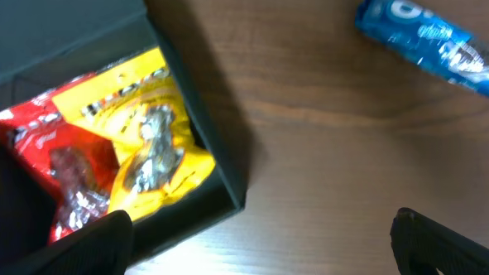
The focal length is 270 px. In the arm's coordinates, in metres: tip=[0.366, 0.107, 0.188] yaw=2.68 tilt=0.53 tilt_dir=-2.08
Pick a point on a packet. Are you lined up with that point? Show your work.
Packet: at (433, 44)
Spot straight below the gripper: (255, 182)
Gap right in the image ≈ 0.181 m
Gap up in the image ≈ 0.142 m
Image right, in the arm's axes = (cos(yaw), sin(yaw)) = (cos(2.68), sin(2.68)) = (-0.895, 0.445)
Image up, in the arm's axes = (-sin(yaw), cos(yaw)) = (-0.445, -0.895)
Move = gap right × image right + gap up × image up = 0.181 × (-0.895, 0.445) + 0.142 × (-0.445, -0.895) = (-0.225, -0.047) m
New position = tip + move = (0.366, 0.107) + (-0.225, -0.047) = (0.141, 0.060) m
Length of the move = √((-0.225)² + (-0.047)²) = 0.230 m
Lined up (within 0.02 m)? 0.230 ≥ 0.02, so no
